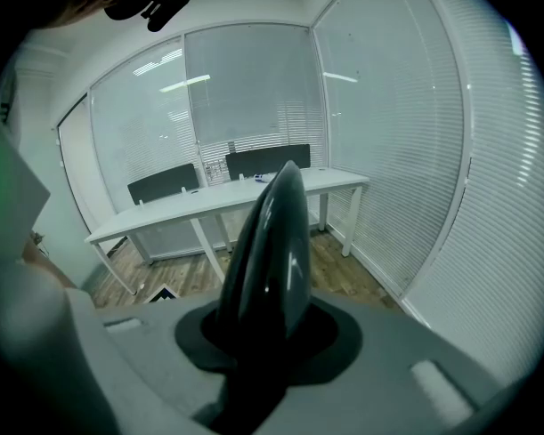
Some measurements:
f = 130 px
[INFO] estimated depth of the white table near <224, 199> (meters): 0.756
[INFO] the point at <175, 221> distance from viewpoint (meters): 0.699
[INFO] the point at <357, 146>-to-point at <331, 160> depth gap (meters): 0.381
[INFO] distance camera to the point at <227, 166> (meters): 1.141
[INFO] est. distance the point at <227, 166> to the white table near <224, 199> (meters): 0.539
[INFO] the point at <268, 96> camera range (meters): 0.964
